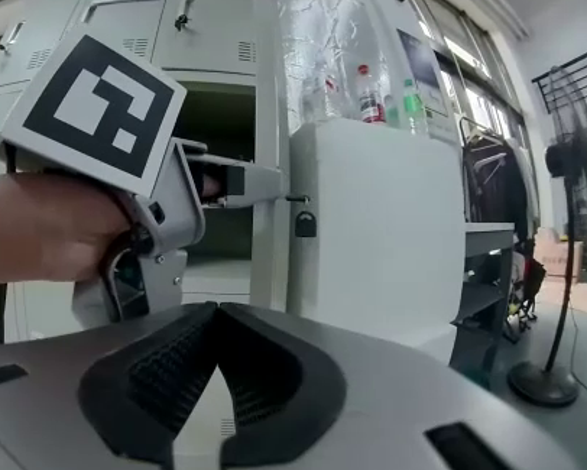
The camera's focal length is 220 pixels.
**Please give distance of the surface at (307, 148) from the surface at (414, 91). In cm, please. Tell me briefly.**
The surface at (307, 148) and the surface at (414, 91) sit about 50.8 centimeters from each other.

**Please give distance of the surface at (203, 70) from the surface at (164, 278). In cm, please. Tell me briefly.**
The surface at (203, 70) and the surface at (164, 278) sit about 47.1 centimeters from each other.

**Please give distance of the surface at (398, 54) from the surface at (148, 278). In cm, please. Tell me briefly.**
The surface at (398, 54) and the surface at (148, 278) sit about 190.0 centimeters from each other.

